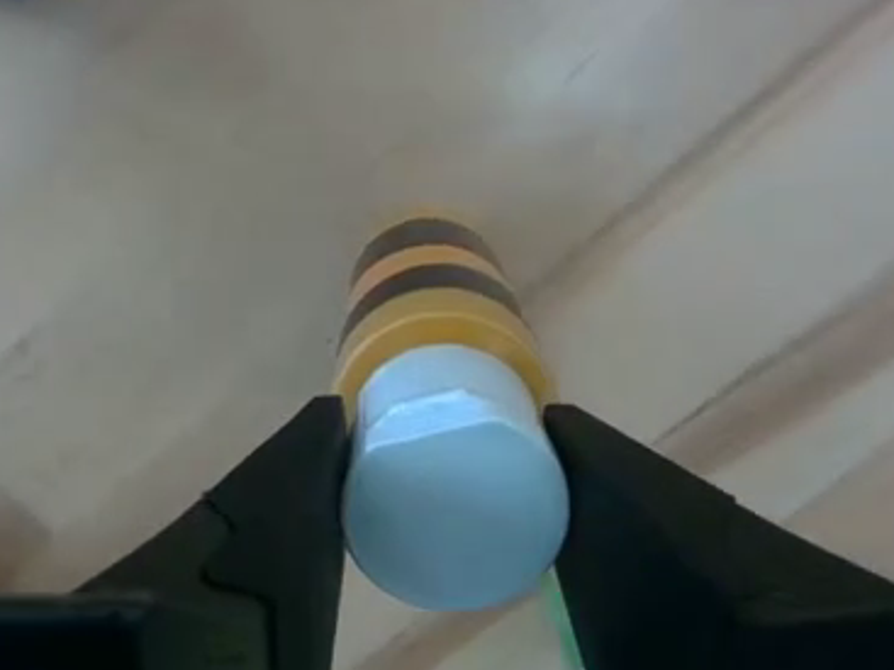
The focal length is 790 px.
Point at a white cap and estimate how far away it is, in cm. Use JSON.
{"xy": [454, 486], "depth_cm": 8.9}
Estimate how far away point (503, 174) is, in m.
0.188
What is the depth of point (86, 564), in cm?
21.8
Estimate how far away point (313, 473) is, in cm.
8.2
